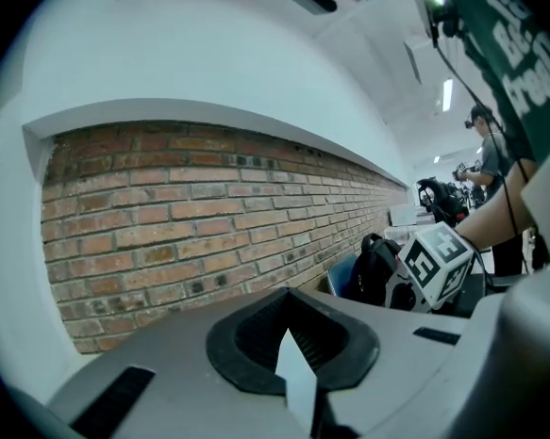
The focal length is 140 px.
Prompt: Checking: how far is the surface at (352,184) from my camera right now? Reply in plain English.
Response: I'd estimate 1000 millimetres.

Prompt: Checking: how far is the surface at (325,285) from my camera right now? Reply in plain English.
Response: I'd estimate 697 millimetres.

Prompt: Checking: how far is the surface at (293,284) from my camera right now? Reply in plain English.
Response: I'd estimate 586 millimetres.

